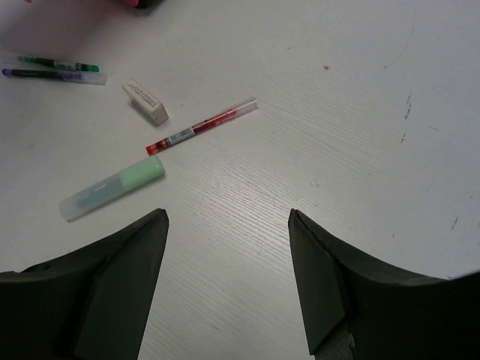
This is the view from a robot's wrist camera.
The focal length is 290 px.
Before the grasp: does the green marker seen at column 148, row 169 fit within a 50 millimetres grip aperture? Answer yes or no.
Answer: yes
Guess the length of the green marker seen at column 148, row 169. Report lengths in millimeters.
Answer: The span of the green marker seen at column 148, row 169 along its longest direction is 121 millimetres.
What's the 3D distance the small eraser seen at column 145, row 100 to the green marker seen at column 148, row 169 (millimeters)?
Answer: The real-world distance between the small eraser seen at column 145, row 100 and the green marker seen at column 148, row 169 is approximately 79 millimetres.
So how far away from us is the green marker seen at column 148, row 169 in this picture (millimeters)?
Answer: In this image, the depth of the green marker seen at column 148, row 169 is roughly 316 millimetres.
What's the distance to the red pen from the camera position (millimeters)?
Answer: The distance between the camera and the red pen comes out to 349 millimetres.
